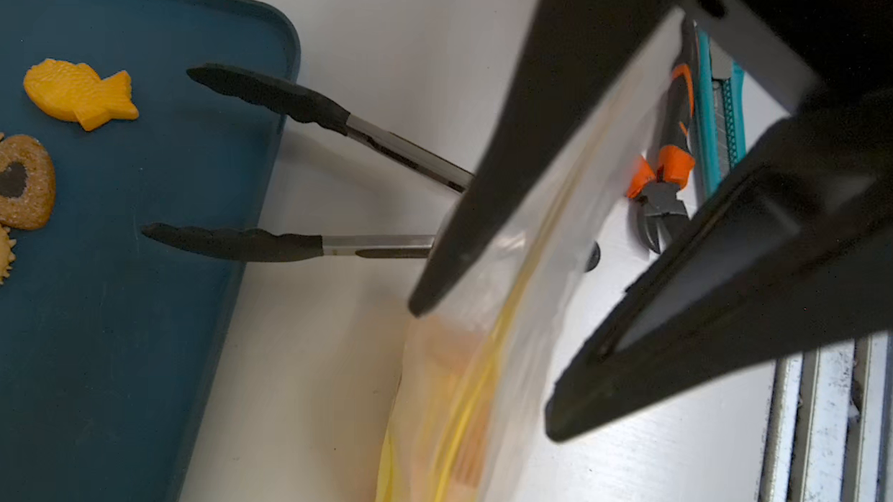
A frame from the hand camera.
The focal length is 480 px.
> Suppose I mirror this picture across its vertical axis. Would the orange fish cookie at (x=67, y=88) then appear on the right or left?
right
> If you read the photo like a line of Hebrew text, does the orange fish cookie come after or before the middle?
after
